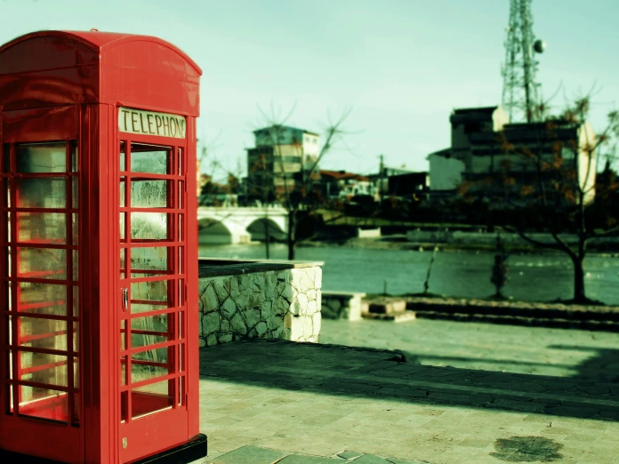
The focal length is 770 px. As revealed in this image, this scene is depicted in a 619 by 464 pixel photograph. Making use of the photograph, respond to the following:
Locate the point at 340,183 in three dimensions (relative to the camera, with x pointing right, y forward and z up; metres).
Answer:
(1.91, 47.81, 3.03)

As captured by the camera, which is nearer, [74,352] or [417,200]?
[74,352]

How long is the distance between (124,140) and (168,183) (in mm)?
369

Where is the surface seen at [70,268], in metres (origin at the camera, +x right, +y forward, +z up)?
(-1.11, 3.53, -0.17)

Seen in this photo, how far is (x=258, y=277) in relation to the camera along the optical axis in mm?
9103

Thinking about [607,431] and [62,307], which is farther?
[607,431]

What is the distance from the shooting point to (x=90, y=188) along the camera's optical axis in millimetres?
3427

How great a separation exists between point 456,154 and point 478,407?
248 feet

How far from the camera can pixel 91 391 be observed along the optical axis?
3.48 metres

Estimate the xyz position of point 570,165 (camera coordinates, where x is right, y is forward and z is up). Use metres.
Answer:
(8.28, 24.39, 2.10)

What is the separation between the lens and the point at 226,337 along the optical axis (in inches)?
339

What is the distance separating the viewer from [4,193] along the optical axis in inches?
145

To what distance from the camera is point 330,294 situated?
16397 mm

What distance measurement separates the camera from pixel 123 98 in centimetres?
353

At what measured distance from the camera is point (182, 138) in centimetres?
386

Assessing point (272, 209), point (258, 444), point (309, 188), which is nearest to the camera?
point (258, 444)

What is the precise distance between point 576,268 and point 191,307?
61.5 ft

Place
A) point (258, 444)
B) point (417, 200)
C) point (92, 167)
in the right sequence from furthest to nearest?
1. point (417, 200)
2. point (258, 444)
3. point (92, 167)

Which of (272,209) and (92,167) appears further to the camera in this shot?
(272,209)

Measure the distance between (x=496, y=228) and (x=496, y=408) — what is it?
93.7ft

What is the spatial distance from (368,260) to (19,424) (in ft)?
164

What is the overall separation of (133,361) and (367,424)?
1.85 metres

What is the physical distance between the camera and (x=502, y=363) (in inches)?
452
